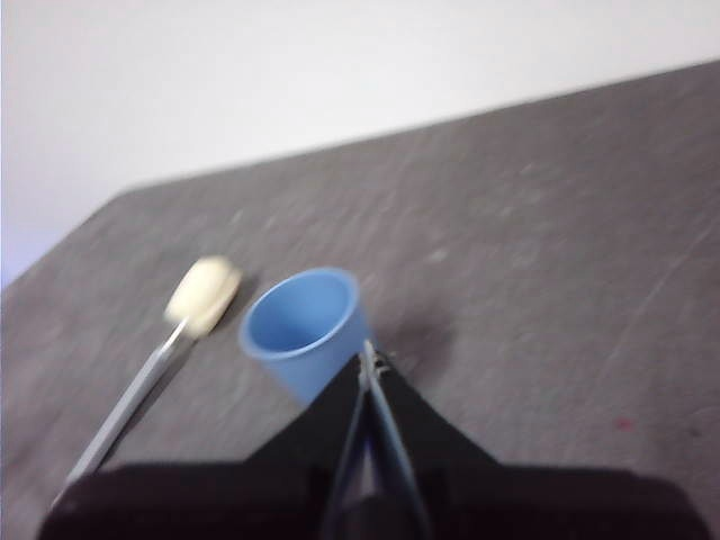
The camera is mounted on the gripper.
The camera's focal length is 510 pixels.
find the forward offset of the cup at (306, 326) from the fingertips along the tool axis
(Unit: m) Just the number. 0.231
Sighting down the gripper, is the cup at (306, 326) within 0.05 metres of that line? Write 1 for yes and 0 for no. 0
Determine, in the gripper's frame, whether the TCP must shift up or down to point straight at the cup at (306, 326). down
